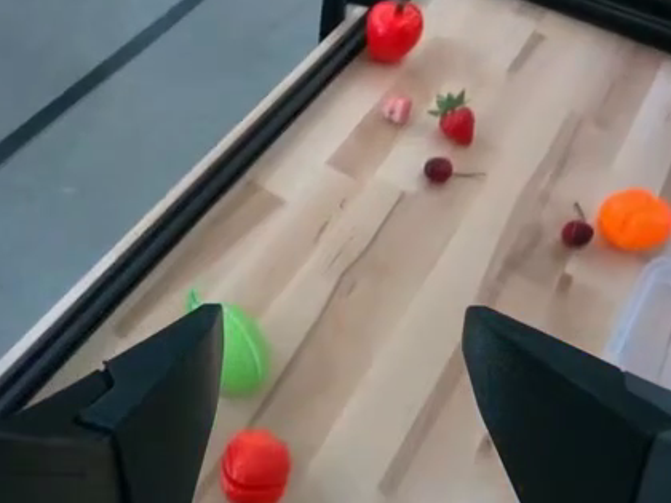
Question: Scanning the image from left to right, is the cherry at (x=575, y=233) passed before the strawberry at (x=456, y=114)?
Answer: no

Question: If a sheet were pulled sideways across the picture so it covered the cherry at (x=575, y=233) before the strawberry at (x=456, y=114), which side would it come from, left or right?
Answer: right

